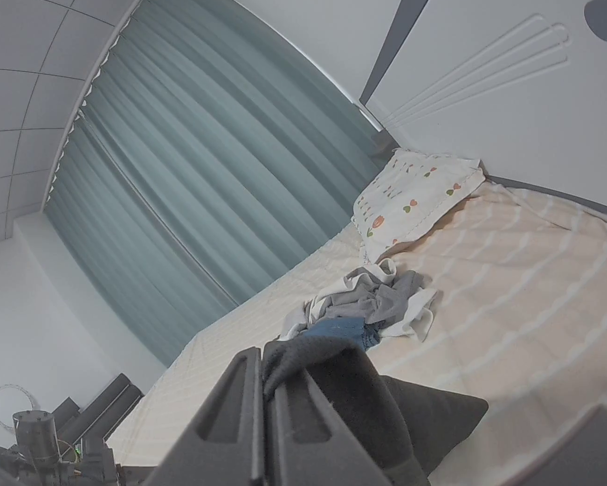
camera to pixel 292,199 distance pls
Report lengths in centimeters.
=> About 167.4 centimeters
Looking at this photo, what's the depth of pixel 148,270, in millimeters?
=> About 2069 millimeters
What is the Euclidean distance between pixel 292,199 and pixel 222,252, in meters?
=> About 0.724 meters
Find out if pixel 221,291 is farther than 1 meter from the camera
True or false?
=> True
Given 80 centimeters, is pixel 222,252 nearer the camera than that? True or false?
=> False
